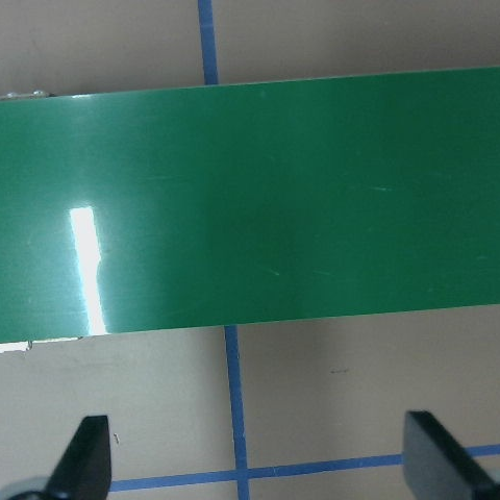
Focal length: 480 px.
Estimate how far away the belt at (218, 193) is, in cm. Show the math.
True size ≈ 14.9 cm
Edges: (209, 87), (229, 323)
Size in pixels = √((229 - 209)² + (323 - 87)²) = 237 px
Distance = focal length · true size / size in pixels = 480 · 14.9 / 237 = 30.2 cm
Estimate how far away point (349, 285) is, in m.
0.32
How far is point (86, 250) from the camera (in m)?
0.31
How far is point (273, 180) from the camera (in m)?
0.30
